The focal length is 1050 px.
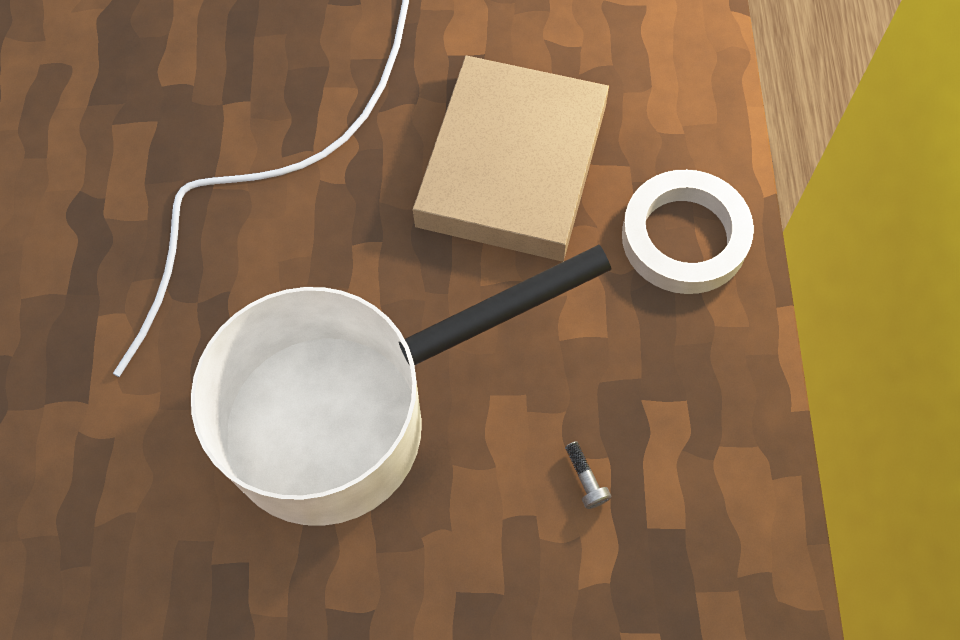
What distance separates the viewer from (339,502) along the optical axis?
0.786 m

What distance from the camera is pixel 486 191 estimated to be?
3.044 ft

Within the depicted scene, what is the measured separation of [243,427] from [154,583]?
0.140 metres

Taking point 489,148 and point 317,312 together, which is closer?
point 317,312

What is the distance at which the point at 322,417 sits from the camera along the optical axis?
0.877 metres

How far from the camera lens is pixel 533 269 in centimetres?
93.3

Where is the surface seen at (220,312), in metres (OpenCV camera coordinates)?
(-0.228, -0.007, 0.922)

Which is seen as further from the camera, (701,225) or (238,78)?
(238,78)

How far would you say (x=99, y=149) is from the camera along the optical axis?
0.993 metres

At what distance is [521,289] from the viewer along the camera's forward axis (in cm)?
80.1

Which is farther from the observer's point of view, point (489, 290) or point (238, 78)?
point (238, 78)

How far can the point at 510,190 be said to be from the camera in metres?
0.928

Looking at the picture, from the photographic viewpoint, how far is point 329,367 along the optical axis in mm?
895

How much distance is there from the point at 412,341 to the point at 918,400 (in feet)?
1.977

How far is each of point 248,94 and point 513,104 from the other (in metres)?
0.261

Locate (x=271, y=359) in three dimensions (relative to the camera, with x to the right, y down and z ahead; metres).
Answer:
(-0.179, 0.034, 0.899)

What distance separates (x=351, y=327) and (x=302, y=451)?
0.110 m
